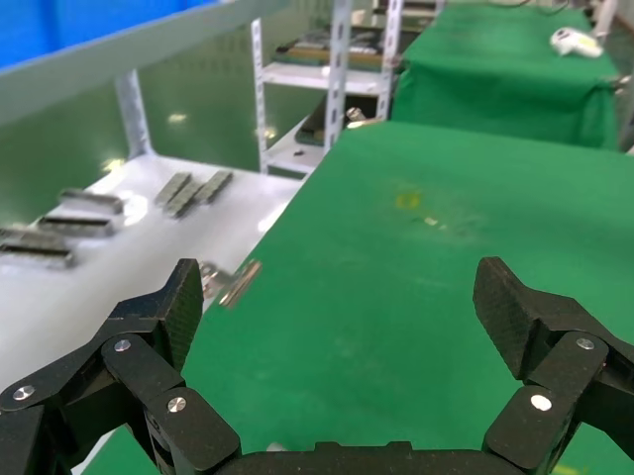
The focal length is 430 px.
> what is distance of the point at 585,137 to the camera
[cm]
126.2
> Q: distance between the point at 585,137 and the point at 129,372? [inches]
57.5
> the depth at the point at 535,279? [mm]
506
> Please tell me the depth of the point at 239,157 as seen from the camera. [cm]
246.2
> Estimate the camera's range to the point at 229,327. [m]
0.433
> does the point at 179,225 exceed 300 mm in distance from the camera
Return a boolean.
True
